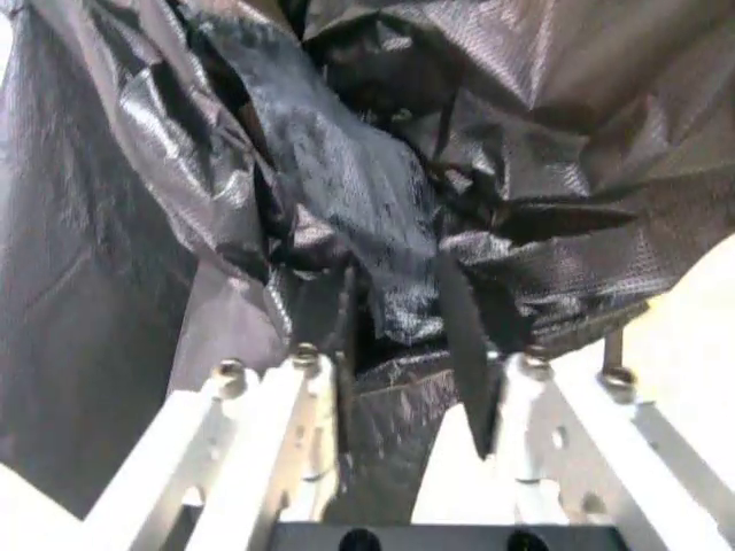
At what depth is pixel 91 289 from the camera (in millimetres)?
195

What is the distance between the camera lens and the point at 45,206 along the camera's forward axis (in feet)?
0.620

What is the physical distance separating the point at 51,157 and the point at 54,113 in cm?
1.9

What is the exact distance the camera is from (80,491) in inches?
7.10

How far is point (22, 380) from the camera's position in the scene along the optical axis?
175 mm

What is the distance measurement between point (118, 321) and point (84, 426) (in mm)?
42

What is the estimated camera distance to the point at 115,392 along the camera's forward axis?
0.635 ft

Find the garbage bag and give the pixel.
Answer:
[345, 184]

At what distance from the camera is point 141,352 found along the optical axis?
0.203 metres

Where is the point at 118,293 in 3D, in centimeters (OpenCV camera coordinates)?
(-13.5, 0.6, 20.2)

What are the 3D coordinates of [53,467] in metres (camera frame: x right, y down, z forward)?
(-0.150, 0.068, 0.177)

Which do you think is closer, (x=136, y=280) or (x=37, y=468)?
(x=37, y=468)

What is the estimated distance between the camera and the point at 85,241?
0.197 metres

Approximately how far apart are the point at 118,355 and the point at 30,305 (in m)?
0.042

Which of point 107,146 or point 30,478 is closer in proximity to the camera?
point 30,478

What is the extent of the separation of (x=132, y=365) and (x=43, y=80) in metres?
0.122

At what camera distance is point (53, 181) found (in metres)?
0.192
